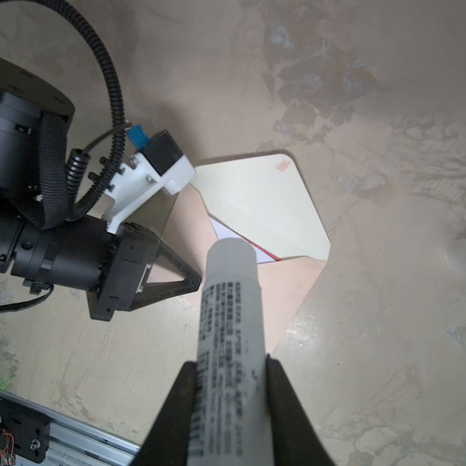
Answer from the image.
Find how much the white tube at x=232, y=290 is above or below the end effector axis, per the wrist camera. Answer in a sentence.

Jog 3 cm up.

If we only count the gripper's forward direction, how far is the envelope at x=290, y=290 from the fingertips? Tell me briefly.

15 cm.

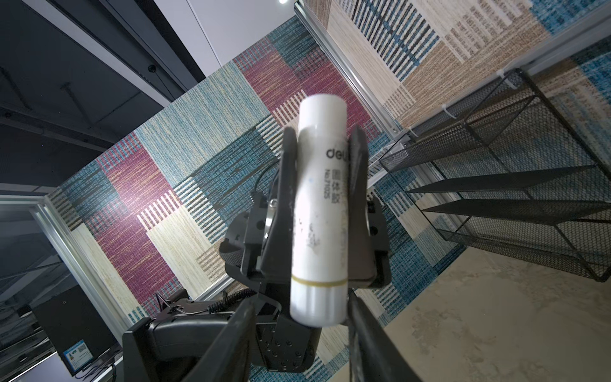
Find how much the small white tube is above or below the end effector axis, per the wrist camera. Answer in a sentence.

Jog 4 cm up.

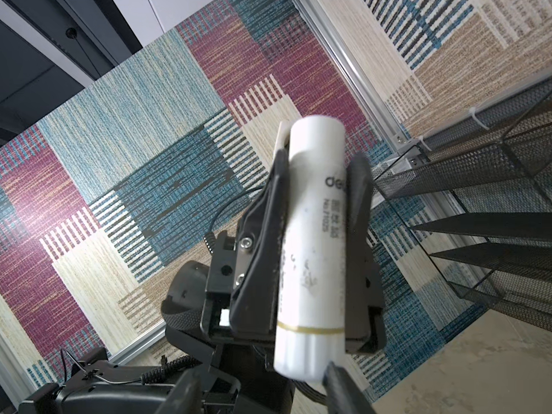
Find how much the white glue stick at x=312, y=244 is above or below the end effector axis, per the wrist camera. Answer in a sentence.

Jog 3 cm up.

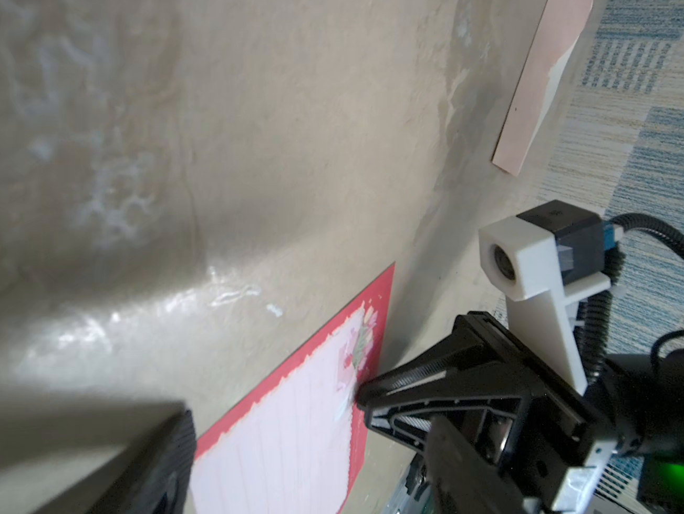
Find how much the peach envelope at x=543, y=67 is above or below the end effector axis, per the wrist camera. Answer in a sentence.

Jog 7 cm up.

